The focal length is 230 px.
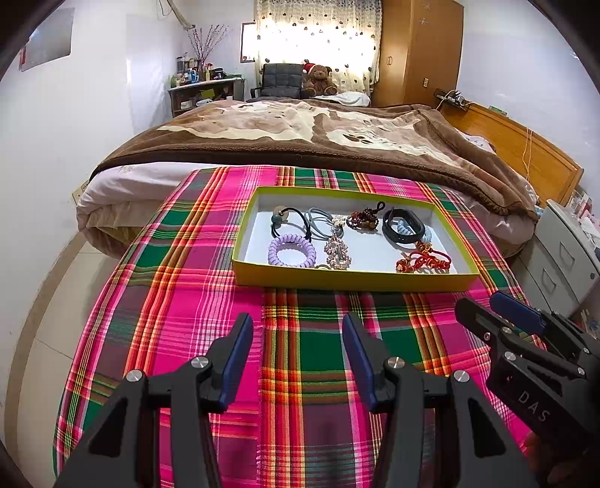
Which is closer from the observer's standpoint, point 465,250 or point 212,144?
point 465,250

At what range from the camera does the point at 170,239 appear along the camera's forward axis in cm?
26.7

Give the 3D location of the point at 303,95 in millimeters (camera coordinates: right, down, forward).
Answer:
(69, -1682, 1963)

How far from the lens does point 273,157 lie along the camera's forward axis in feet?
1.743

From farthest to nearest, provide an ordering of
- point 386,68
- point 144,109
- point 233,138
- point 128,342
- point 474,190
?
point 386,68
point 144,109
point 233,138
point 474,190
point 128,342

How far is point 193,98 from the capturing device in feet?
6.070

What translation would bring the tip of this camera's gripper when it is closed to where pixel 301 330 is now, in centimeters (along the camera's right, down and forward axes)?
(0.5, 2.8, 6.5)

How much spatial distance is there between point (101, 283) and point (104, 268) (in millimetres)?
87

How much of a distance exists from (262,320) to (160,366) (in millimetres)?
103

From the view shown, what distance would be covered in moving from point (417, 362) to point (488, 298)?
0.156 metres

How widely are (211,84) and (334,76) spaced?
1.316 m

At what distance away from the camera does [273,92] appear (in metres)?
1.927

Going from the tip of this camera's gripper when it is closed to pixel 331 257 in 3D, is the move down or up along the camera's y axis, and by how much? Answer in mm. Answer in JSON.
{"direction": "up", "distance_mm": 36}

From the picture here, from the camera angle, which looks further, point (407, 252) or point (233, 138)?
point (233, 138)

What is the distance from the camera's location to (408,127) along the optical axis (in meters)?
1.236

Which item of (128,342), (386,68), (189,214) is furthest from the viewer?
(386,68)

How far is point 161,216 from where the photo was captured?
29.7cm

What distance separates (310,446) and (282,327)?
0.346 ft

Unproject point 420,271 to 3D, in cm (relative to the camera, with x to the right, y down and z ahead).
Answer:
(14.9, 1.6, 25.1)

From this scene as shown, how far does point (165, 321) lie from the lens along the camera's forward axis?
0.614 feet

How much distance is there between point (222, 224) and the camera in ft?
0.970

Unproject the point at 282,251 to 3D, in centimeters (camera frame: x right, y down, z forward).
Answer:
(-1.5, -0.8, 26.1)

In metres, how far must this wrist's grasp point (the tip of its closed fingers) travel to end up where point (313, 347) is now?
0.070

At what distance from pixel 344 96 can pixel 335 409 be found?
2591 millimetres

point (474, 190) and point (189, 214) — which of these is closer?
point (189, 214)

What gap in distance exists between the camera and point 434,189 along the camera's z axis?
416 mm

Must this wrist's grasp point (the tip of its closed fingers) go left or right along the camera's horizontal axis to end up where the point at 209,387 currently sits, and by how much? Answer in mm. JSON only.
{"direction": "left", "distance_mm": 30}
